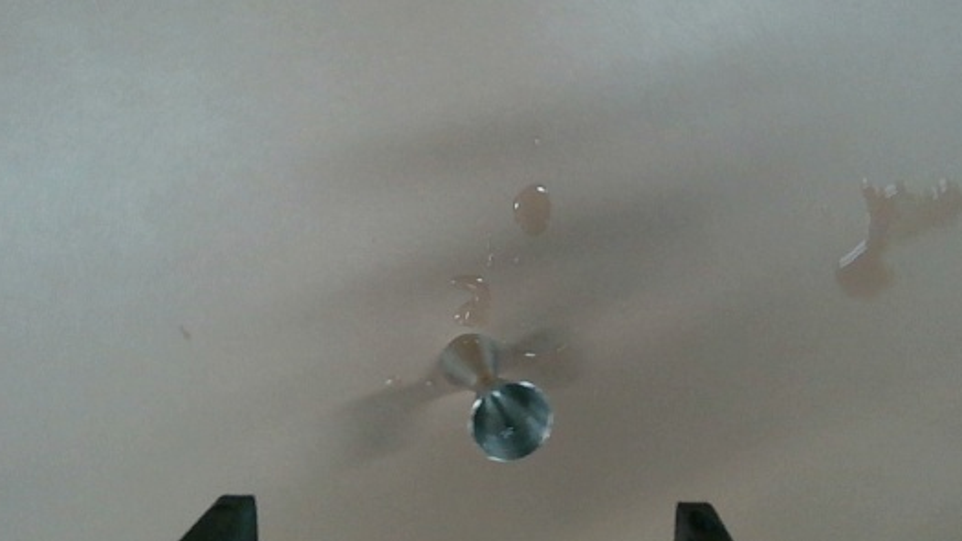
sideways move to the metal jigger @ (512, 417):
1 centimetre right
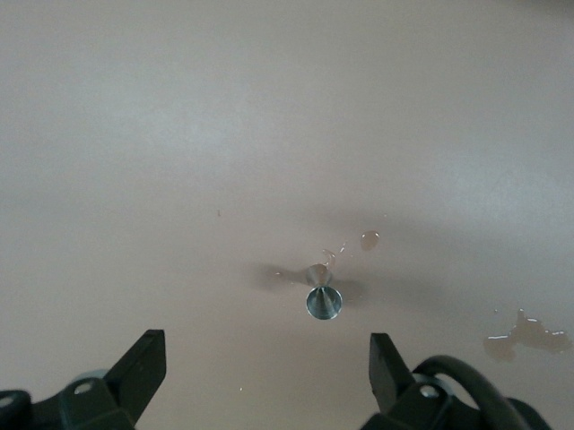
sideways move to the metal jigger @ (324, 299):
6 centimetres right
